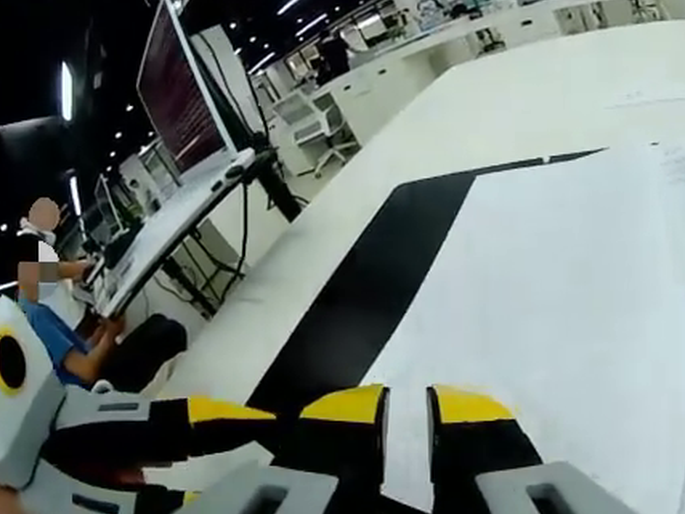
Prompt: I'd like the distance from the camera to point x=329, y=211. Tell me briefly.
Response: Maybe 47.4 cm.

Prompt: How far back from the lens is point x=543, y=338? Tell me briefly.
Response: Roughly 15.2 cm.

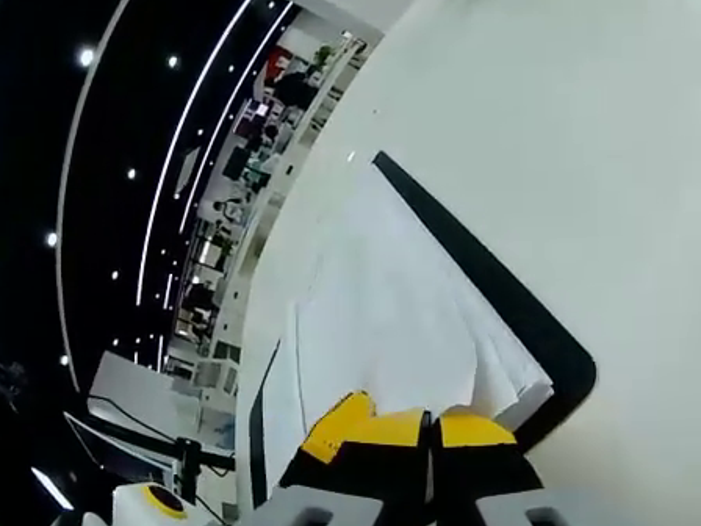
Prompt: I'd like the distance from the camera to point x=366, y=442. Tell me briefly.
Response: Maybe 8.3 cm.

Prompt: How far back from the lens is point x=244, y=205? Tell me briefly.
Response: Roughly 568.9 cm.

